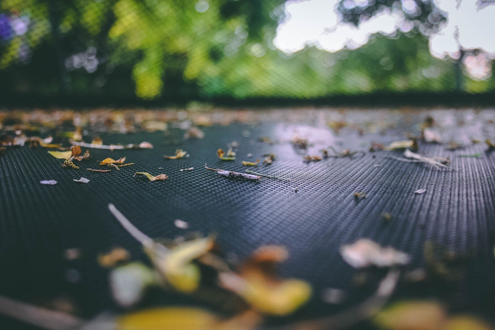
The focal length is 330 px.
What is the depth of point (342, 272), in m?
0.113
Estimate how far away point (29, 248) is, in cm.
12.3
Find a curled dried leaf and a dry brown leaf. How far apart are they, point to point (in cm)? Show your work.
Curled dried leaf: pixel (151, 176), depth ≈ 20.9 cm
Dry brown leaf: pixel (267, 283), depth ≈ 10.8 cm
Difference across the image ≈ 7.5 cm
Depth difference = 20.9 − 10.8 = 10.1 cm
Straight-line distance = √(difference across the image² + depth difference²) = √(7.5² + 10.1²) = 12.6 cm
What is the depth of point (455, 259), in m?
0.116
